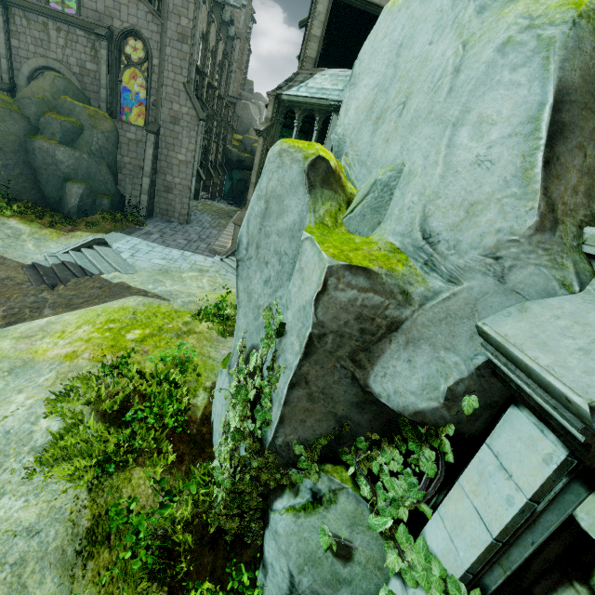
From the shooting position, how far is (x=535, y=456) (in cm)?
206

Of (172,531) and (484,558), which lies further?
(172,531)

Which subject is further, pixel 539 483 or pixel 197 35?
pixel 197 35

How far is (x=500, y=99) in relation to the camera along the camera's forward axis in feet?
7.49

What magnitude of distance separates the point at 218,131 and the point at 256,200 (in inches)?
1756

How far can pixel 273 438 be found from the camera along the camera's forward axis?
12.3 feet

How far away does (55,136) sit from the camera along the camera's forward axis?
17.3 metres

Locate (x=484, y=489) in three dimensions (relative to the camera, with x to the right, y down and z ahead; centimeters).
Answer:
(150, 154, 238)

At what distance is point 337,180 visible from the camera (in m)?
3.51

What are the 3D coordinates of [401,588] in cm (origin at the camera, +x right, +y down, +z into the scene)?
(107, 300, 306)

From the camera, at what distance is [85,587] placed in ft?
13.2

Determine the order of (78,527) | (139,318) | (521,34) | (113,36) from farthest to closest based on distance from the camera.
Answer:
(113,36)
(139,318)
(78,527)
(521,34)

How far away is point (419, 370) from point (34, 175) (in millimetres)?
23556

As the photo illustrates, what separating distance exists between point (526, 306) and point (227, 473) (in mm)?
4040

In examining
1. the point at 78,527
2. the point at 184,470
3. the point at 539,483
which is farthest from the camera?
the point at 184,470

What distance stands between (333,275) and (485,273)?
1.20 meters

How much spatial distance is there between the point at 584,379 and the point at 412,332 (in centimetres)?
121

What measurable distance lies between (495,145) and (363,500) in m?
3.80

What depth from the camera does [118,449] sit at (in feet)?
16.5

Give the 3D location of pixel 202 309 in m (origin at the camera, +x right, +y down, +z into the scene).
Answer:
(-3.36, 0.41, 10.50)

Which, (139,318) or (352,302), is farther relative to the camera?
(139,318)

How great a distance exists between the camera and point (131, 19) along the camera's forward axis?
18.3 meters

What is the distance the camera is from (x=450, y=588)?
2406 mm
